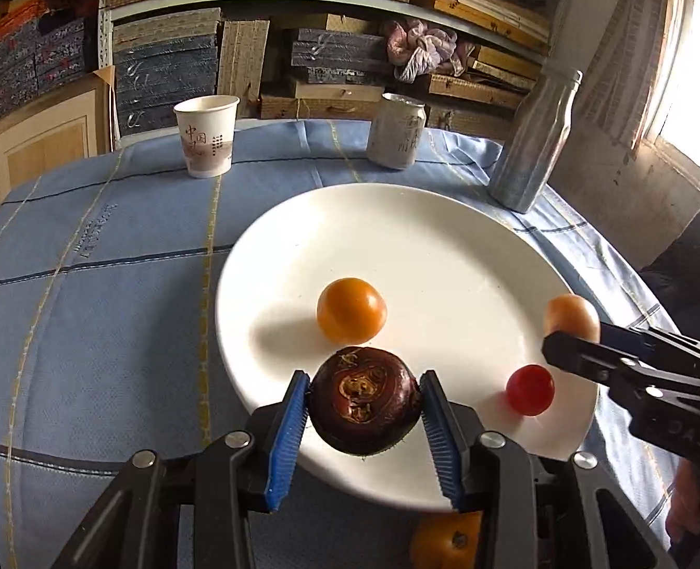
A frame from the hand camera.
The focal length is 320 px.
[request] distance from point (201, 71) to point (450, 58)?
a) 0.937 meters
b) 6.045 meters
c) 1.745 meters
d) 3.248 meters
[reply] a
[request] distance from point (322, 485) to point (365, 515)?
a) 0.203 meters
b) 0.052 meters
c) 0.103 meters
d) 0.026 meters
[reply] d
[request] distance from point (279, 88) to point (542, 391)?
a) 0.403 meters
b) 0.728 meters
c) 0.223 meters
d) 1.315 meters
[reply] d
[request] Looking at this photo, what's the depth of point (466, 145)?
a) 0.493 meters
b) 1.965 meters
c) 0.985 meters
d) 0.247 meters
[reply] a
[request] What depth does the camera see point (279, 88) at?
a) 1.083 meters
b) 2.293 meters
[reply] a
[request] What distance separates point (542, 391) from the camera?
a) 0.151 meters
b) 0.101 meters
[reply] a
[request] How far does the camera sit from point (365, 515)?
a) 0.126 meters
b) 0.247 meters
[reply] a
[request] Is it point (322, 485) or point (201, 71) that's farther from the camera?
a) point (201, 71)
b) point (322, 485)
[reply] a
